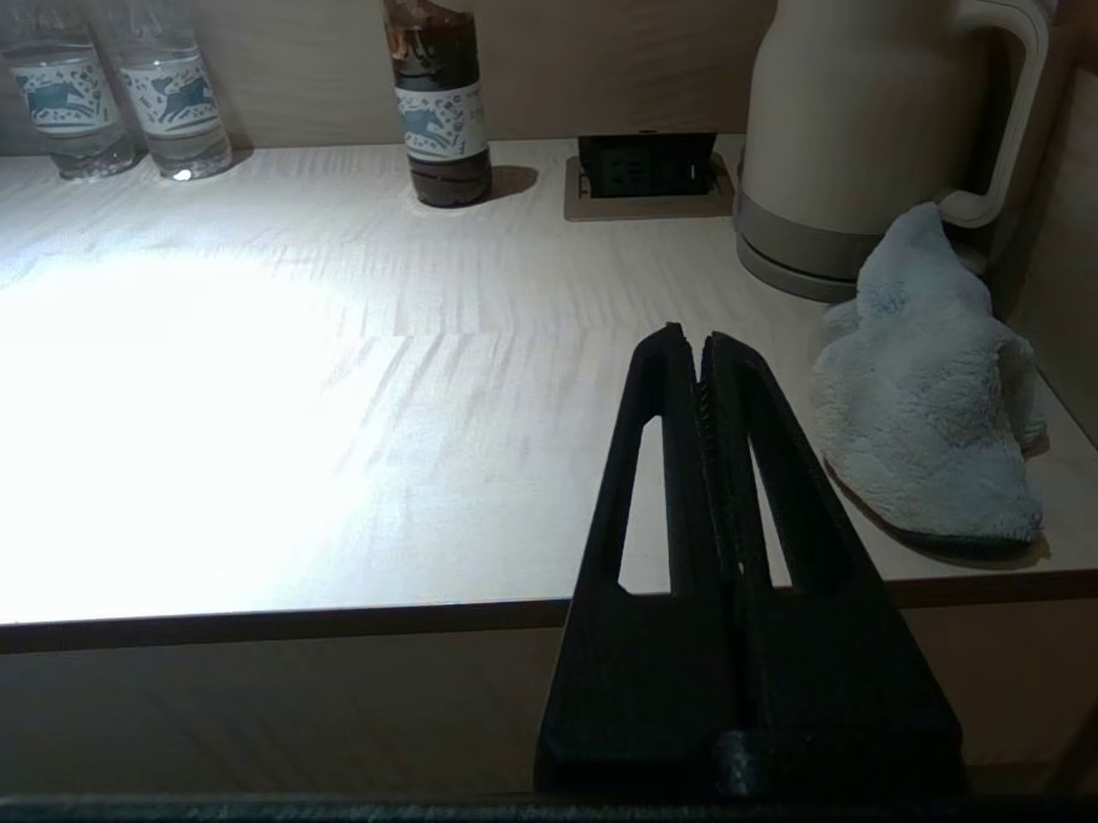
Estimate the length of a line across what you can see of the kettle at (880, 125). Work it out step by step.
Real size ≈ 16.8 cm
Opposite edges: (750, 107), (1040, 148)
Apparent size = √((1040 − 750)² + (148 − 107)²) = 293 px
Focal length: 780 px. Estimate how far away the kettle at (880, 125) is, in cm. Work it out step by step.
Distance from the camera = focal length × real size / apparent size = 780 × 16.8 / 293 = 44.7 cm
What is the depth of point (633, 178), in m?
0.631
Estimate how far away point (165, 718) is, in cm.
35.0
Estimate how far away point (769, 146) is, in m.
0.478
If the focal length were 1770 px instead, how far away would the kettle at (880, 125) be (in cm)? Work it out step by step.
Distance from the camera = focal length × real size / apparent size = 1770 × 16.8 / 293 = 101.5 cm
